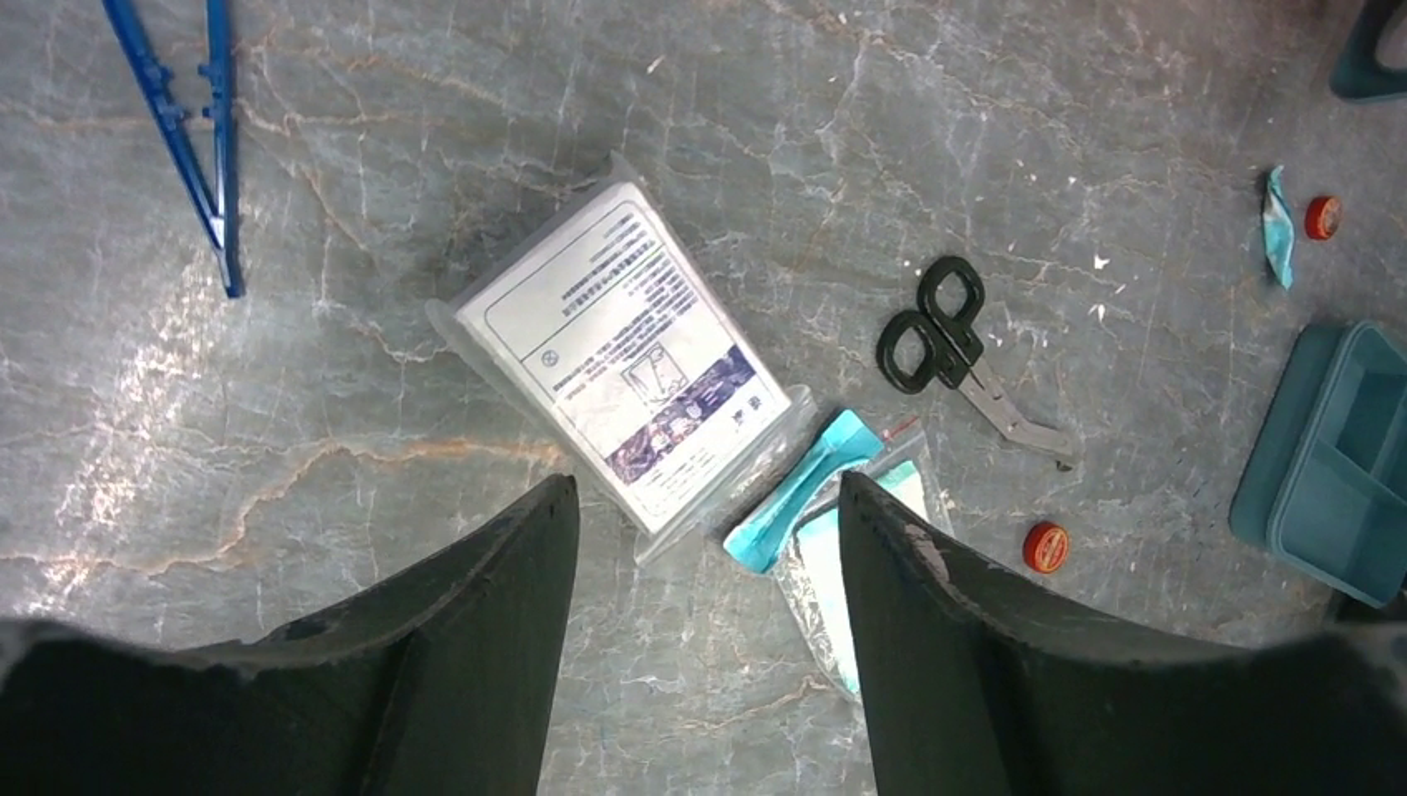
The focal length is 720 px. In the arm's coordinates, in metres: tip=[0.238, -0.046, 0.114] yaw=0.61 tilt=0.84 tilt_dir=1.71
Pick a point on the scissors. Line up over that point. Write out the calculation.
Scissors: pixel (949, 364)
Going straight down, the gripper lands at: (586, 422)
Offset right in the image ~ 0.170 m
Offset up in the image ~ 0.007 m
Image right, in the arm's axes = (cos(yaw), sin(yaw)) = (cos(0.61), sin(0.61)) = (0.820, 0.573)
Image up, in the arm's axes = (-sin(yaw), cos(yaw)) = (-0.573, 0.820)
Move = offset right * image right + offset up * image up = 0.170 * (0.820, 0.573) + 0.007 * (-0.573, 0.820) = (0.135, 0.103) m
Goal = tip + move = (0.238, -0.046) + (0.135, 0.103) = (0.373, 0.057) m
Distance to move = sqrt(0.135**2 + 0.103**2) = 0.170 m
Lined up before the move (within 0.02 m)? 0.170 >= 0.02, so no
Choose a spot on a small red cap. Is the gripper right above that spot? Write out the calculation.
Small red cap: pixel (1047, 539)
Going straight down, the gripper lands at: (586, 422)
Offset right in the image ~ 0.242 m
Offset up in the image ~ -0.086 m
Image right, in the arm's axes = (cos(yaw), sin(yaw)) = (cos(0.61), sin(0.61)) = (0.820, 0.573)
Image up, in the arm's axes = (-sin(yaw), cos(yaw)) = (-0.573, 0.820)
Move = offset right * image right + offset up * image up = 0.242 * (0.820, 0.573) + (-0.086) * (-0.573, 0.820) = (0.248, 0.068) m
Goal = tip + move = (0.238, -0.046) + (0.248, 0.068) = (0.486, 0.022) m
Distance to move = sqrt(0.248**2 + 0.068**2) = 0.257 m
Lined up (within 0.02 m)? 0.257 >= 0.02, so no
